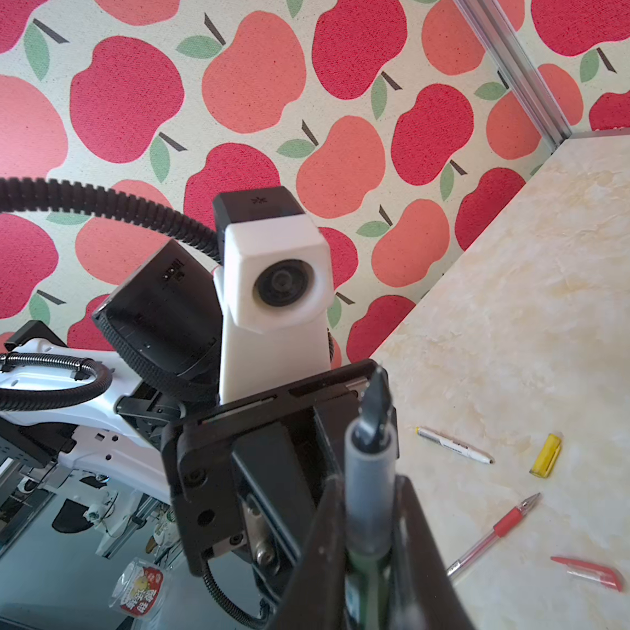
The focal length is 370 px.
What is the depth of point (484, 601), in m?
0.328
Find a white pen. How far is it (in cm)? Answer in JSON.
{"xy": [424, 433], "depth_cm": 49.8}
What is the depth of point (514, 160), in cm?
76.5
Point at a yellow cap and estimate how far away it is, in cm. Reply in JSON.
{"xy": [553, 447], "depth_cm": 36.1}
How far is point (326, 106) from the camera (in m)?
0.654
